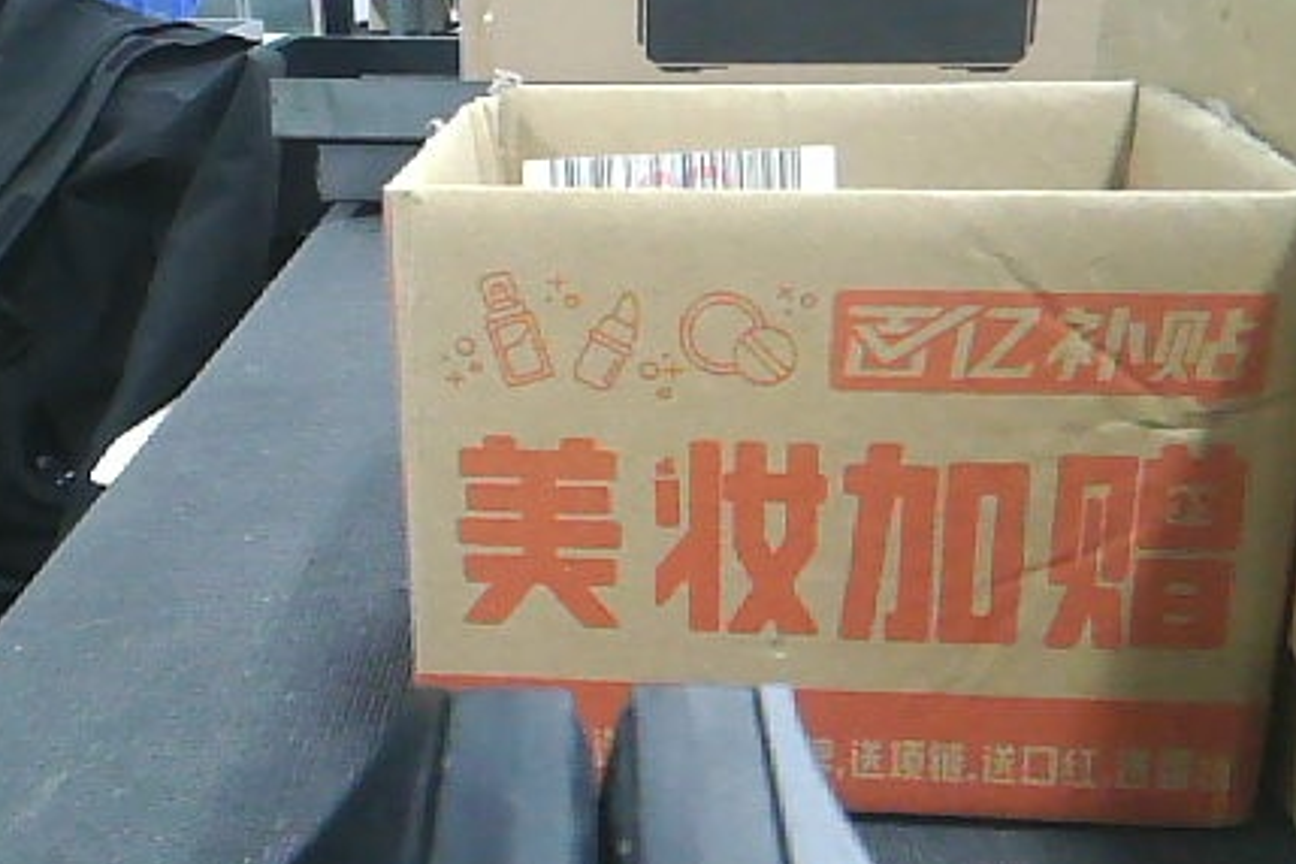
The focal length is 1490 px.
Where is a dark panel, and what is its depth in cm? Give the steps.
Position in the image: (841, 4)
Opposite edges: (641, 3), (1034, 3)
Span in pixels = 1034 − 641 = 393 px
True span ≈ 22.9 cm
Distance from the camera = focal length × true span ÷ span in pixels = 1490 × 22.9 ÷ 393 = 86.8 cm
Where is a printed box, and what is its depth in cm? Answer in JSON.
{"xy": [850, 457], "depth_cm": 32.8}
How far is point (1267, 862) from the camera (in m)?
0.351
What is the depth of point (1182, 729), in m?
0.349
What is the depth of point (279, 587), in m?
0.478
